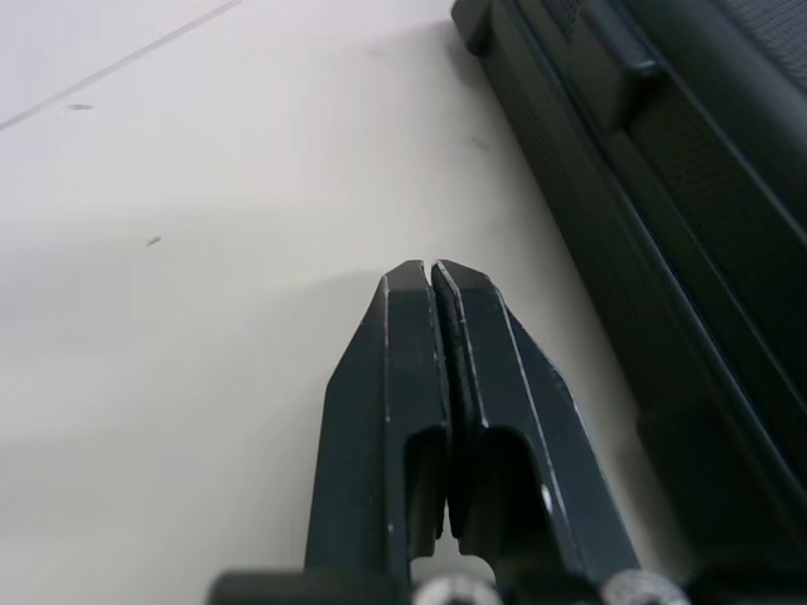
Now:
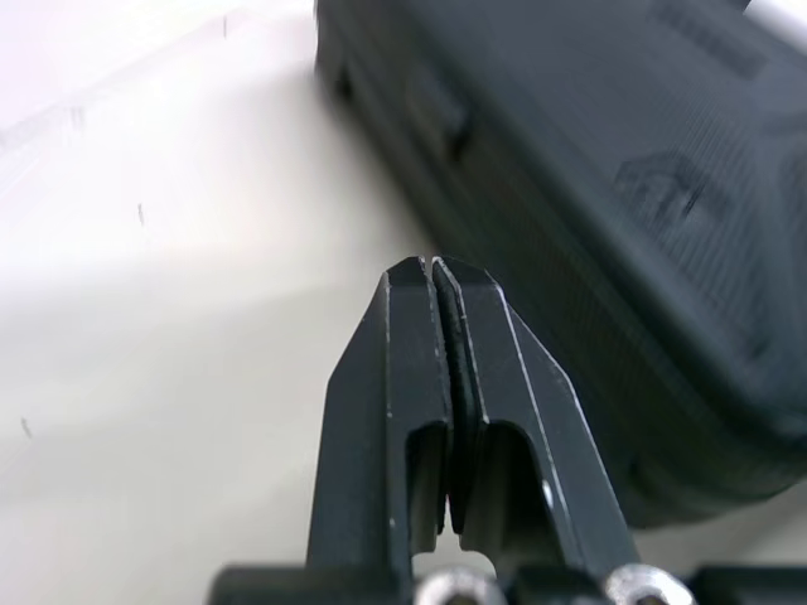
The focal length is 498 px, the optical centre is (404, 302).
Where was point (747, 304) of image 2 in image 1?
out of view
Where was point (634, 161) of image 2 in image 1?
out of view
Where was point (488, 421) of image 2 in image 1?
on the gripper
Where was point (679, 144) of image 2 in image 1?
out of view
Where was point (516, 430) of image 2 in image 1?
on the gripper
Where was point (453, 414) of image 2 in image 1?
on the gripper
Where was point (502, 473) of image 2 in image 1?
on the gripper
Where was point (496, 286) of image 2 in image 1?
on the gripper
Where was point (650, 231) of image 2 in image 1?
out of view
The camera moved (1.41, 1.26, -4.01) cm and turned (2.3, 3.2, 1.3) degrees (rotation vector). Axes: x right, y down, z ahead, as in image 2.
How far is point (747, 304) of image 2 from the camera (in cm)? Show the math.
Same point in image 1: out of view, so can't triangulate
Depth ~ 9.5 cm
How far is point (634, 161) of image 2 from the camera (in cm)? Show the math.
Same point in image 1: out of view, so can't triangulate
Depth ~ 11.9 cm
